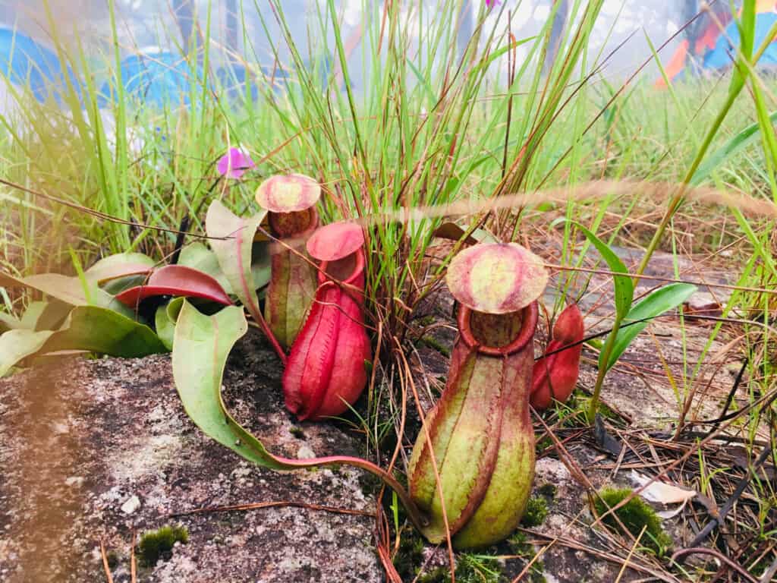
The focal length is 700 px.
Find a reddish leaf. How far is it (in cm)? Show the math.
Position in the image: (176, 287)
Endpoints: (116, 296), (220, 285)
Span in the image = sqrt((220 - 116)^2 + (296 - 285)^2) = 105 px
Physical span ≈ 5.7 cm
Depth = focal length * physical span / span in the image = 700 * 5.7 / 105 = 38.0 cm
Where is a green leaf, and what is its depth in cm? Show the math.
Position in the image: (206, 378)
Endpoints: (188, 301), (249, 460)
Span in the image = sqrt((249 - 188)^2 + (460 - 301)^2) = 170 px
Physical span ≈ 7.3 cm
Depth = focal length * physical span / span in the image = 700 * 7.3 / 170 = 30.1 cm
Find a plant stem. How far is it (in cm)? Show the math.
Position in the image: (371, 470)
Endpoints: (270, 454), (427, 519)
Span in the image = sqrt((427 - 270)^2 + (519 - 454)^2) = 170 px
Physical span ≈ 6.9 cm
Depth = focal length * physical span / span in the image = 700 * 6.9 / 170 = 28.4 cm
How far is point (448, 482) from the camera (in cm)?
29.6
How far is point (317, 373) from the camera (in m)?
0.34
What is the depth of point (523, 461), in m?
0.29
